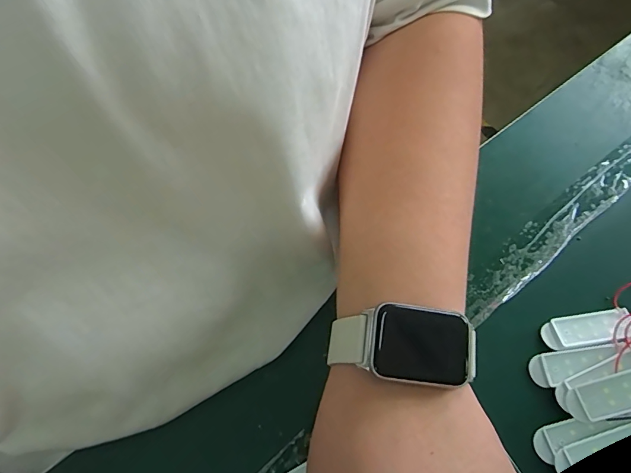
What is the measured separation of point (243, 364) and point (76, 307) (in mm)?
94

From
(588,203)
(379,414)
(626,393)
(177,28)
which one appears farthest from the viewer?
(588,203)

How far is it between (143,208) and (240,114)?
61mm

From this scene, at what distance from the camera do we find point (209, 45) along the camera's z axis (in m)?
0.13

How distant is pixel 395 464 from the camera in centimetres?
15.7

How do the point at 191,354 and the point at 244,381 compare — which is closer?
the point at 191,354

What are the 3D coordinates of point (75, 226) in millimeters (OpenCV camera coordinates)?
(-93, -4, 173)

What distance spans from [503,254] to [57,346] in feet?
0.88

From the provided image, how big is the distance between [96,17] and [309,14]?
2.52 inches

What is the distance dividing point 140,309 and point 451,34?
0.22 m

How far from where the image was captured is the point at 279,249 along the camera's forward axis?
22.3cm

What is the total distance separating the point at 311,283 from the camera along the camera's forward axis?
0.826 feet

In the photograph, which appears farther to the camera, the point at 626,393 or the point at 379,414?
the point at 626,393

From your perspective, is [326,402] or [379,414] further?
[326,402]

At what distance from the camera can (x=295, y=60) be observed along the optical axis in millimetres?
149

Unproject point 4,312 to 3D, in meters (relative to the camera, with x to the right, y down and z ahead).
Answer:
(-0.127, 0.031, 0.184)

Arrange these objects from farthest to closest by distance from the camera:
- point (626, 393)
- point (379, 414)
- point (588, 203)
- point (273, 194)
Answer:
point (588, 203) > point (626, 393) > point (273, 194) > point (379, 414)

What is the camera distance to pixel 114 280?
19.9cm

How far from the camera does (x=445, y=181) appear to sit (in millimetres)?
209

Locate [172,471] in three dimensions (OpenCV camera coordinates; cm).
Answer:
(-8.0, 13.3, 24.6)

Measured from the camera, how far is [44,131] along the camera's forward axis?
0.462 feet

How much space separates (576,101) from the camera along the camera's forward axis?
1.163ft

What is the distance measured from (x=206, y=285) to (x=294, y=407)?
9.8 cm
